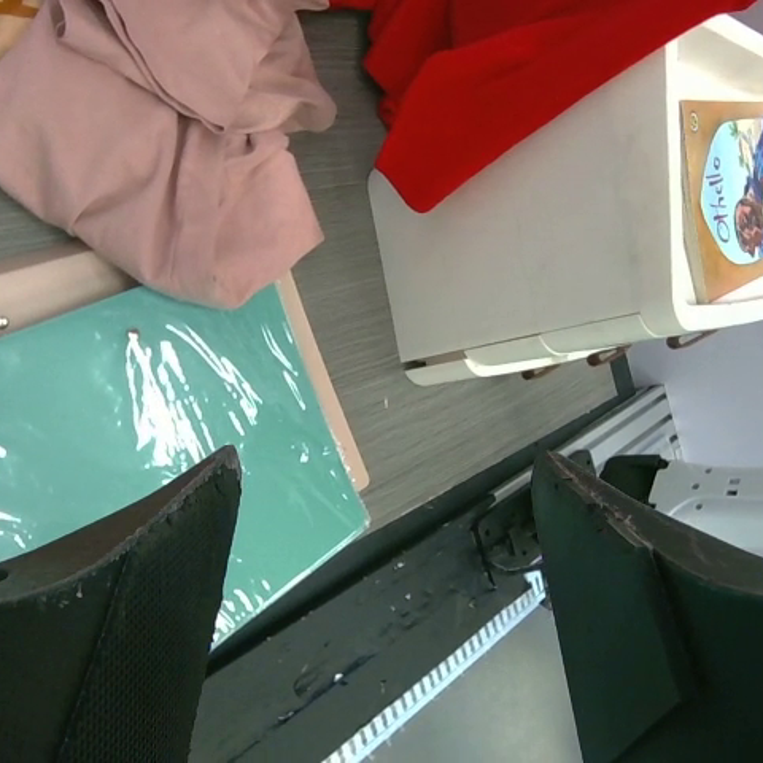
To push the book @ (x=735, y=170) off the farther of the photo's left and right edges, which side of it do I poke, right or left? right
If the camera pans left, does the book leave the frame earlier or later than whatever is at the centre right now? earlier
